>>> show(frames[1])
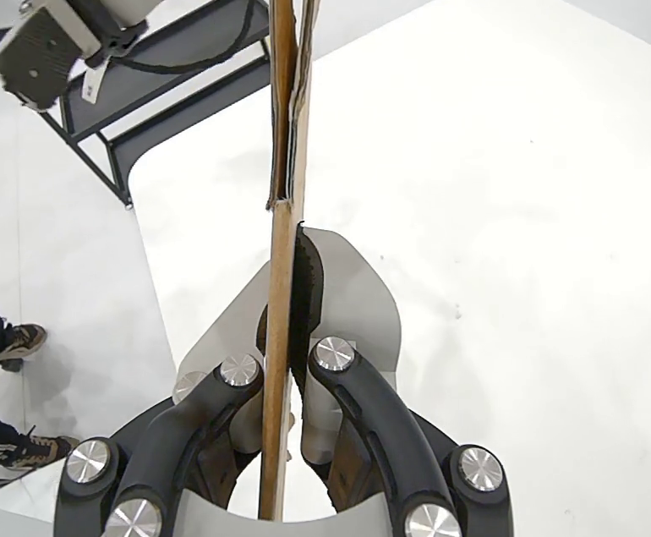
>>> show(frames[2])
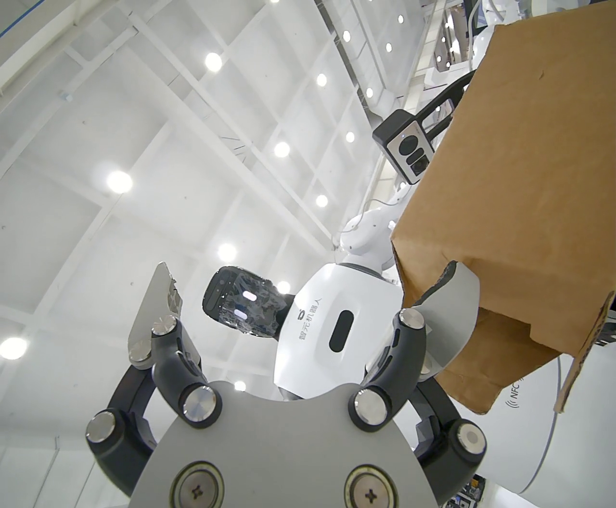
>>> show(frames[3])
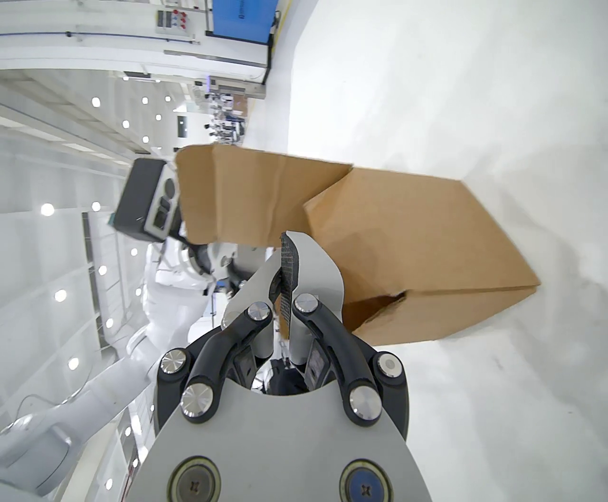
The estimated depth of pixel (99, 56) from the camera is 10 ft.
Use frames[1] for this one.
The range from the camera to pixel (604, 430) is 1 ft.
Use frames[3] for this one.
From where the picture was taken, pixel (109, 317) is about 15 ft away.
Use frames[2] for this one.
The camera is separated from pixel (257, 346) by 14 ft.
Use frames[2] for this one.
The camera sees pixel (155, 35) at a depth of 9 ft.
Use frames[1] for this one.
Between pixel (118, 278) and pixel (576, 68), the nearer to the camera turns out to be pixel (576, 68).
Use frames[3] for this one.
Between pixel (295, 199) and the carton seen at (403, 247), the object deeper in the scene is pixel (295, 199).
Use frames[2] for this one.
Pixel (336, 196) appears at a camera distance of 15 ft.
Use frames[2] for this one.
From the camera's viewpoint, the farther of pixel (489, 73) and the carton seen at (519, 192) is pixel (489, 73).
